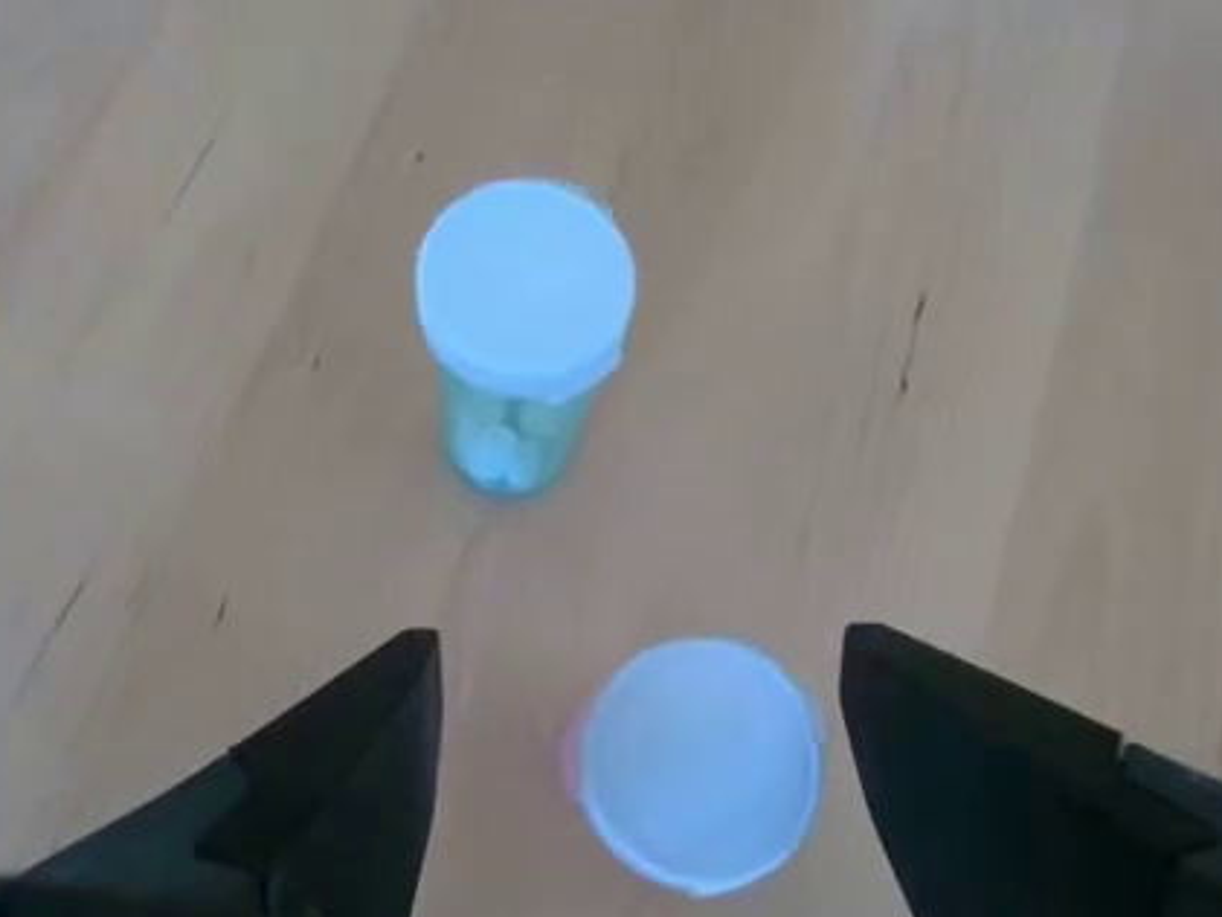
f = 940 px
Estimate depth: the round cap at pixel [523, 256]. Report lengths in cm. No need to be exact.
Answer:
11 cm.
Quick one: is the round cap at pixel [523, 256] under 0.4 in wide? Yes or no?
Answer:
No.
